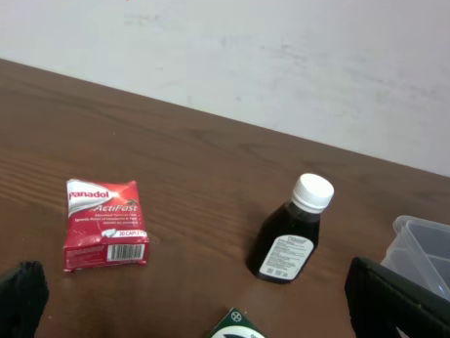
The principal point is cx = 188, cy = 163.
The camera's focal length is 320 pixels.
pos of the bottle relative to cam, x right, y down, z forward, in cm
(8.6, 6.8, 27.7)
